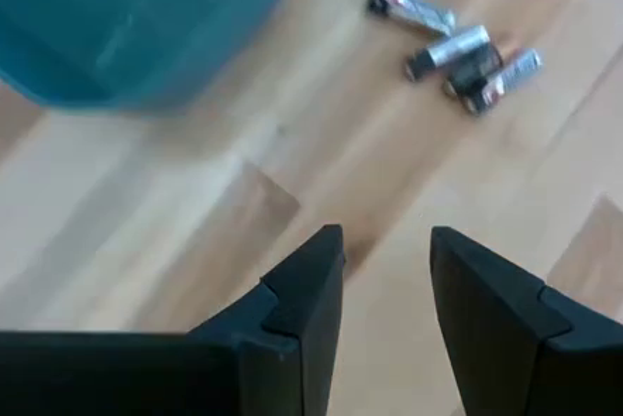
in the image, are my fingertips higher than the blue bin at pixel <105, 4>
No.
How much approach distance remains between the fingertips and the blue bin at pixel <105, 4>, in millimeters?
~153 millimeters.
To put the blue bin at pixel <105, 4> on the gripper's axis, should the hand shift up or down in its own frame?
Up.
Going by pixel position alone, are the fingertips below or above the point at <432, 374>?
Above.
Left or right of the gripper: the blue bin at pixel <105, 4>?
Left.
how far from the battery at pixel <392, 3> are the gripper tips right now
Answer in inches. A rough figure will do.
~7 inches.
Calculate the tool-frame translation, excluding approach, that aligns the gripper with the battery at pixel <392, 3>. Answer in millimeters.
Right by 13 millimeters and up by 57 millimeters.
